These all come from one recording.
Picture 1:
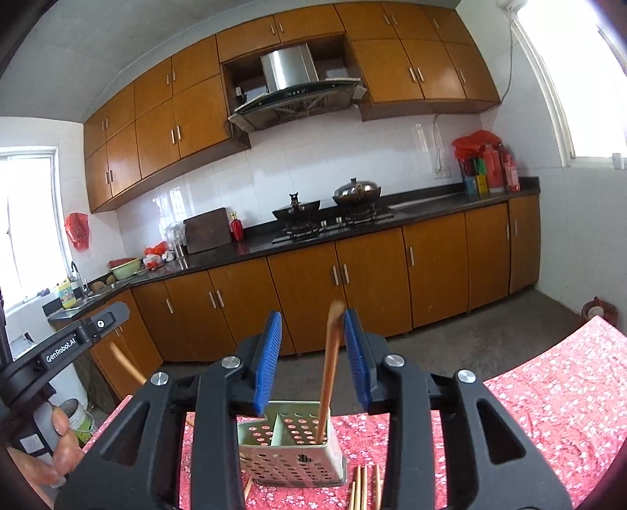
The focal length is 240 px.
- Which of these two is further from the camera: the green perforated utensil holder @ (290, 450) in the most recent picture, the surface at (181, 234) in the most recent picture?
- My answer is the surface at (181, 234) in the most recent picture.
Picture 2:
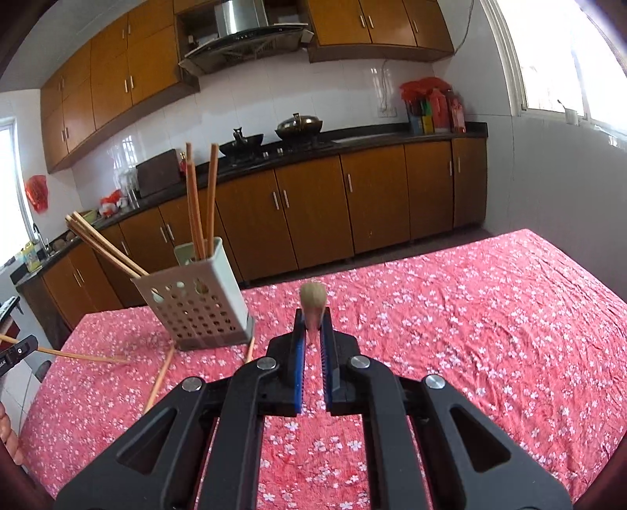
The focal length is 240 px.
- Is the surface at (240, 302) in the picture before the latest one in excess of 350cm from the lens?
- No.
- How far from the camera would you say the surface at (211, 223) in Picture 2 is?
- It's about 24cm away.
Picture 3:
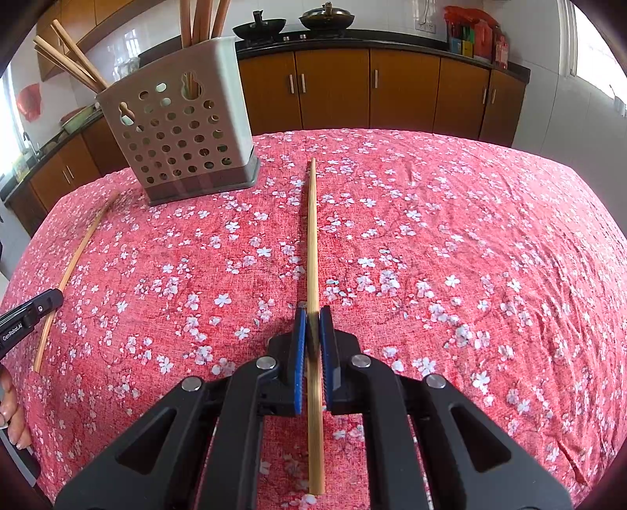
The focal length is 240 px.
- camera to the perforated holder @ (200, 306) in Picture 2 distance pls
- Somewhere near 29cm.
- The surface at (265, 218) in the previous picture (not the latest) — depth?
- Its depth is about 142cm.
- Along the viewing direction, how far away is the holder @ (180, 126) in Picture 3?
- It's about 16cm away.
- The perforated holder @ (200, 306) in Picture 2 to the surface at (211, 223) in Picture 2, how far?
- The distance is about 12cm.
